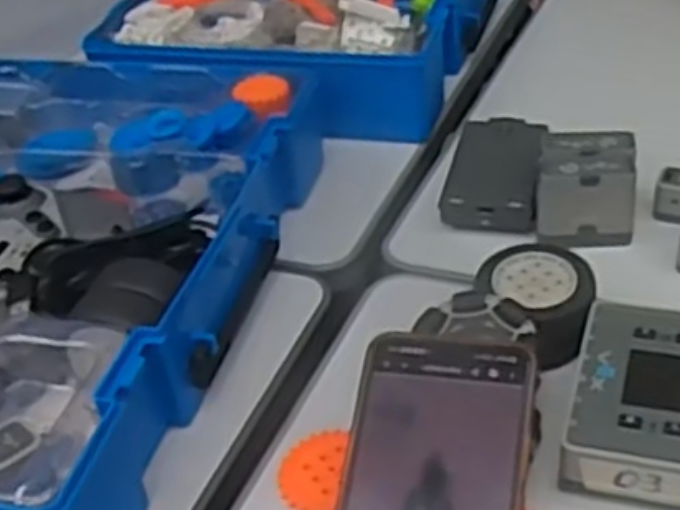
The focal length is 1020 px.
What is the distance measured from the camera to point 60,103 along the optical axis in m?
0.680

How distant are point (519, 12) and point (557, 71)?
190 millimetres

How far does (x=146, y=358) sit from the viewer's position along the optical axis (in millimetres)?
471

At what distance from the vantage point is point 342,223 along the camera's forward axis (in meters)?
0.645

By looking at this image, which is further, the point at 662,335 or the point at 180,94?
the point at 180,94

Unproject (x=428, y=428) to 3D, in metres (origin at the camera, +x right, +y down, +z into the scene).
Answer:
(0.038, 0.074, 0.433)

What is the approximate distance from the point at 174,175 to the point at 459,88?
25.7 centimetres

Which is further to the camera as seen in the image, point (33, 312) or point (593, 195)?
point (593, 195)

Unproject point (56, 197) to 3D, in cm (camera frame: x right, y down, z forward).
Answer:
(-16.7, -3.4, 60.8)

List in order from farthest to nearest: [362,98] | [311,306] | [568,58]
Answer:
[568,58] → [362,98] → [311,306]

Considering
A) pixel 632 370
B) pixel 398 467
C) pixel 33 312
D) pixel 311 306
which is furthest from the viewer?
pixel 311 306

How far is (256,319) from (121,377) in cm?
12.4

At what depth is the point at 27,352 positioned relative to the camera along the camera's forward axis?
0.508 meters

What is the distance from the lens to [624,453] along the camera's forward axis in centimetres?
43.9

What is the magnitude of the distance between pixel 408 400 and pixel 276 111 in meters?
0.249

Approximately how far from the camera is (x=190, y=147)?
622 mm

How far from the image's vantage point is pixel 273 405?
0.522 m

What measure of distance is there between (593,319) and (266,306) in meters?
0.184

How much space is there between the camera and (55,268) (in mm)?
539

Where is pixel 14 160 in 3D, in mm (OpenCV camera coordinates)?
(-200, -58, 633)

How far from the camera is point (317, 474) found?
0.480 metres

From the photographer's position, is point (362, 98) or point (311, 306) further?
point (362, 98)

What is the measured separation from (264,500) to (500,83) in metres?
0.406
